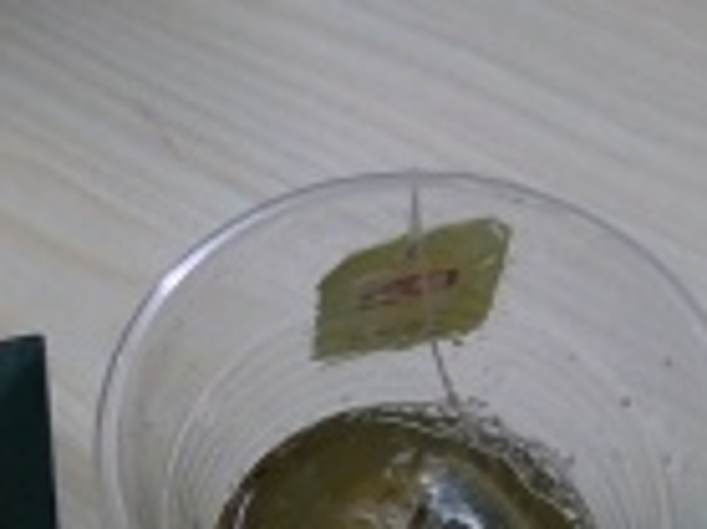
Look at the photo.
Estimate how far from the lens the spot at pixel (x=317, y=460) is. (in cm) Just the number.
15.6
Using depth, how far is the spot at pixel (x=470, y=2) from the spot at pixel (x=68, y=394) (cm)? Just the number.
15.9
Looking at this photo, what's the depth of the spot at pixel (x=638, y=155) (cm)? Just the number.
27.6
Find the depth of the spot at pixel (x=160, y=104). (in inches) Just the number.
11.3
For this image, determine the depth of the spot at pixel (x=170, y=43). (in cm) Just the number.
30.3
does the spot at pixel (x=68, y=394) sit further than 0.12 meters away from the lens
yes
